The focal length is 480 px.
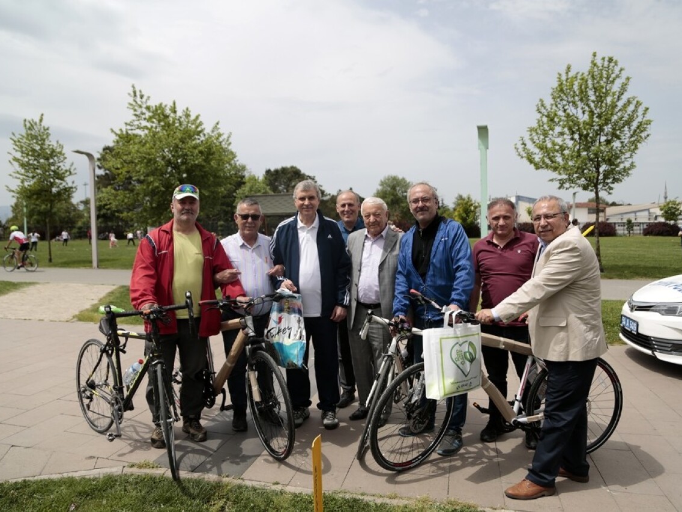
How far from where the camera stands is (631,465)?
136 inches

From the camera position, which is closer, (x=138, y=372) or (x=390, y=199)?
(x=138, y=372)

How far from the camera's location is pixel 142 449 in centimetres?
387

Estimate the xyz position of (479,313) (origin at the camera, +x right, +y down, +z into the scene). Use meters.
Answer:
(0.91, 0.38, 3.15)

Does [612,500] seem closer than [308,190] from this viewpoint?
Yes

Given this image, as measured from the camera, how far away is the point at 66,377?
5.82 metres

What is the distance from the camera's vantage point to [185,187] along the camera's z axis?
3.87 metres

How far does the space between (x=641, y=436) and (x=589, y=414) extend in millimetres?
419

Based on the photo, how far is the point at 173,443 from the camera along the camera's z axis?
11.0 ft

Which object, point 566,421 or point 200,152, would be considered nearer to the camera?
point 566,421

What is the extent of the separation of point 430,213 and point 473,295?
0.78m

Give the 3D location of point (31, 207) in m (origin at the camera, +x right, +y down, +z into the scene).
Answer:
(-13.63, -2.13, 21.24)

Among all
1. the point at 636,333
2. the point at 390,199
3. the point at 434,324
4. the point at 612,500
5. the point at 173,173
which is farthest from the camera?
the point at 390,199

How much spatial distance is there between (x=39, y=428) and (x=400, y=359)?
3.30m

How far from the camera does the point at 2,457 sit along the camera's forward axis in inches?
148

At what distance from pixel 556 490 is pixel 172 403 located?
2.75 metres

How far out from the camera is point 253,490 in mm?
3145

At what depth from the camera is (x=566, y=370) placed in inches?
118

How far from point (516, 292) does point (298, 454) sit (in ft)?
6.73

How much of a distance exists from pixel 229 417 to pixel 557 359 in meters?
2.98

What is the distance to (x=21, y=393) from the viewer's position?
5.22m

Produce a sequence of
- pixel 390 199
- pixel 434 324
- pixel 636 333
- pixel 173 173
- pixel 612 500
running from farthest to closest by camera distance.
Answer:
1. pixel 390 199
2. pixel 173 173
3. pixel 636 333
4. pixel 434 324
5. pixel 612 500

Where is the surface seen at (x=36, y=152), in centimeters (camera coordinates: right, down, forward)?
(-1268, -431, 2006)
